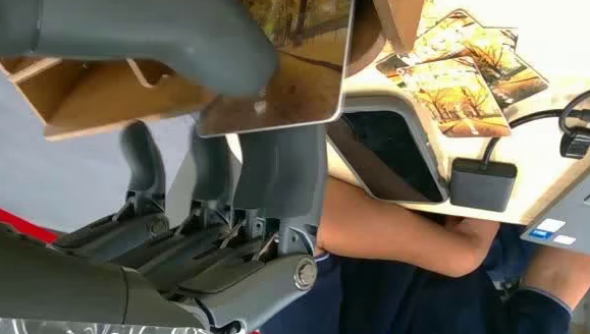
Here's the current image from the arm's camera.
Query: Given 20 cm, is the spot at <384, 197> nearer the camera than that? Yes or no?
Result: no
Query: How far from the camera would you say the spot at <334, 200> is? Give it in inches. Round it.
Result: approx. 17 in
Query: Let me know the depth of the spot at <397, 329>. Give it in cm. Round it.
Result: approx. 50 cm
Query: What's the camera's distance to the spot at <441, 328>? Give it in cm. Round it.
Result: approx. 52 cm
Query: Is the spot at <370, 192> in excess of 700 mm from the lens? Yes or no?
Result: no
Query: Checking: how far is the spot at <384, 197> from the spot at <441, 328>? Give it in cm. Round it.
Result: approx. 18 cm
